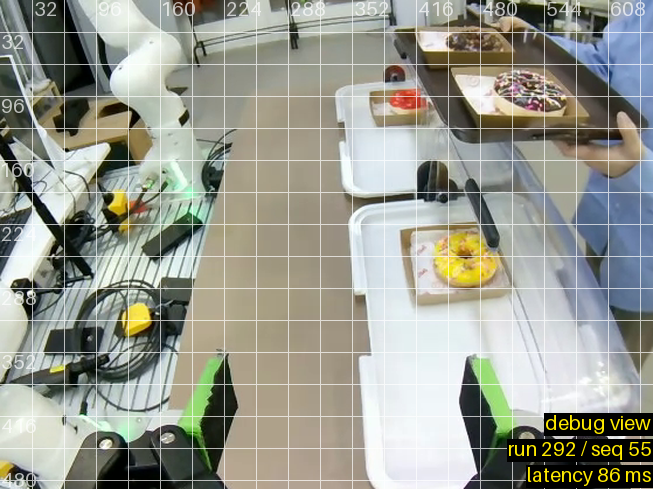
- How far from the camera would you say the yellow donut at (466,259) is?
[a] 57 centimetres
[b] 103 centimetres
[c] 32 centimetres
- a
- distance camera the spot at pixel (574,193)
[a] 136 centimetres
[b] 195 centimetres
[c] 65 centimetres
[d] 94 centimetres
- b
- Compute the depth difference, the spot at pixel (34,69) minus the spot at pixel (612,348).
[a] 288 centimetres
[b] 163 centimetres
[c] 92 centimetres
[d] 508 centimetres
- a
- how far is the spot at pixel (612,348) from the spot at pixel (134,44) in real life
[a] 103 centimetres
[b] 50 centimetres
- a
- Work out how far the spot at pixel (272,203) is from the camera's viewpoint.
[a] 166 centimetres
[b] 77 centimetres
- b
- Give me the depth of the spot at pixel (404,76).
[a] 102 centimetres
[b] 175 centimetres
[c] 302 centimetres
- a
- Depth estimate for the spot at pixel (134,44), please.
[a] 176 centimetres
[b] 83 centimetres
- b
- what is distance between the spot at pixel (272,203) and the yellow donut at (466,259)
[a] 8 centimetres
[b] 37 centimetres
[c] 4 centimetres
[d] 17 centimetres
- b
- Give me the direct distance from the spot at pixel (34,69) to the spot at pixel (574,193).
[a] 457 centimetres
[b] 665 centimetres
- a
